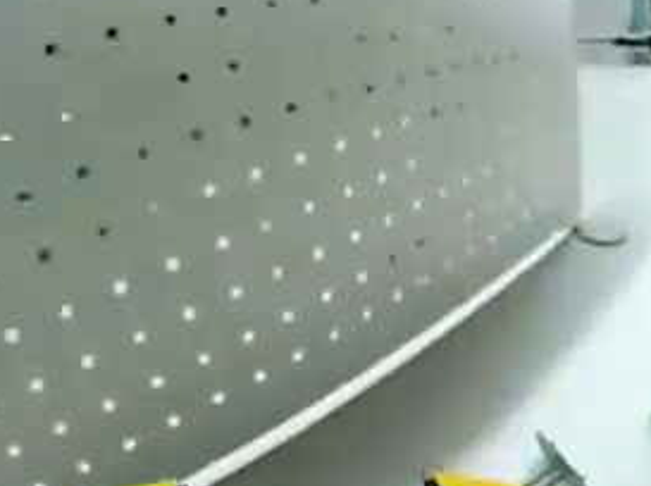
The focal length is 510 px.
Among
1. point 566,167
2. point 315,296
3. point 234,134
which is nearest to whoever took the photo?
point 234,134

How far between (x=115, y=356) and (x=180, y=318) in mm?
35

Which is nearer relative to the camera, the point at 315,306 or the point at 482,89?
the point at 315,306

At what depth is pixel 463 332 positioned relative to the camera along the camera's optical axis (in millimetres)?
348

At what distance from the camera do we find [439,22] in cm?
28.6

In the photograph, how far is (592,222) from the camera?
464mm

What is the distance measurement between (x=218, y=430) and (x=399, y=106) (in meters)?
0.204

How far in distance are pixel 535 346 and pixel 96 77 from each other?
301mm

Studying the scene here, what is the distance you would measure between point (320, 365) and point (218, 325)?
0.248ft

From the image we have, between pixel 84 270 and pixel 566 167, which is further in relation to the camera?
pixel 566 167

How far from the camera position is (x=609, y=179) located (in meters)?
0.561

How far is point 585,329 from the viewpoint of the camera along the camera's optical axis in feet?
1.048

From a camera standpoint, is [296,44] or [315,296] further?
[315,296]

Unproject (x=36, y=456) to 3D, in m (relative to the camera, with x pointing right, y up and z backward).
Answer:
(-0.131, -0.098, -0.190)

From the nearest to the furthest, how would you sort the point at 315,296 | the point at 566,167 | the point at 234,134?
the point at 234,134, the point at 315,296, the point at 566,167

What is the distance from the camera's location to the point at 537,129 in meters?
0.382

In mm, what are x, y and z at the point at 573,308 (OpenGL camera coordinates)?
(185, -48, -344)

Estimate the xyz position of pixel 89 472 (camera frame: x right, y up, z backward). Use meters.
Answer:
(-0.113, -0.112, -0.208)

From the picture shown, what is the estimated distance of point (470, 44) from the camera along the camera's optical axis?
12.15 inches

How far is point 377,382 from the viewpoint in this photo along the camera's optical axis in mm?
315

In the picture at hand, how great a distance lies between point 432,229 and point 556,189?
0.588ft

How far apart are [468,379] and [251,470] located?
0.143 meters

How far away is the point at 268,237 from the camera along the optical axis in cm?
24.5
